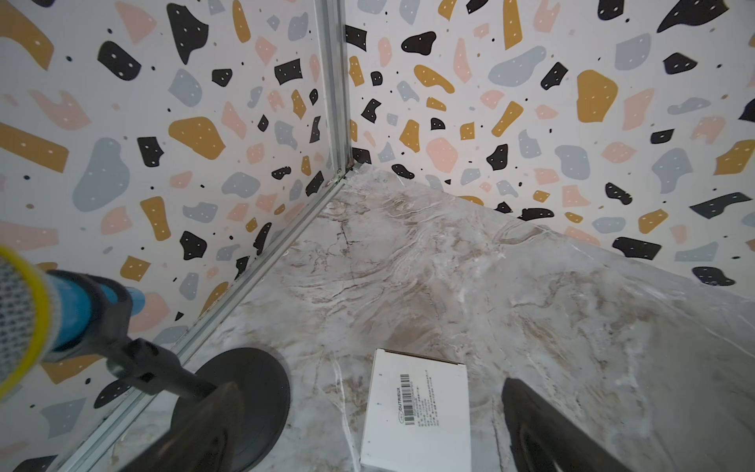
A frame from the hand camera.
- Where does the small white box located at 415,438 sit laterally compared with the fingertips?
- 1.5 in to the right
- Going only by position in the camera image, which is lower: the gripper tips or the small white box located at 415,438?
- the small white box located at 415,438
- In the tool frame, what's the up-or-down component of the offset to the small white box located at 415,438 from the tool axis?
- 5.9 in down
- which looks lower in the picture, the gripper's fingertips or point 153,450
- point 153,450
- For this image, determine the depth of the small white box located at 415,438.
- 8.9 in
